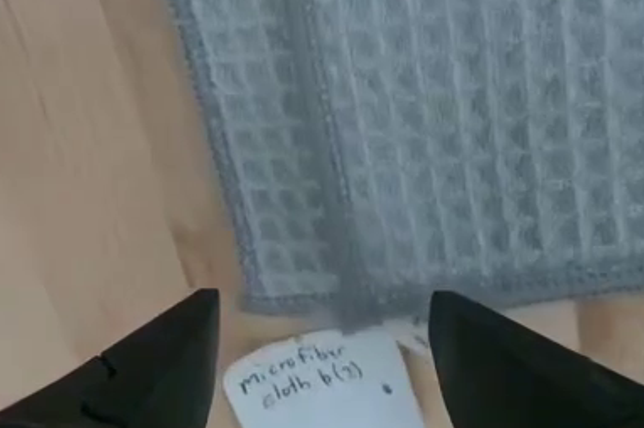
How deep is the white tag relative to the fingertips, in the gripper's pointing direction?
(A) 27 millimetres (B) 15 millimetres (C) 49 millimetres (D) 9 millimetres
A
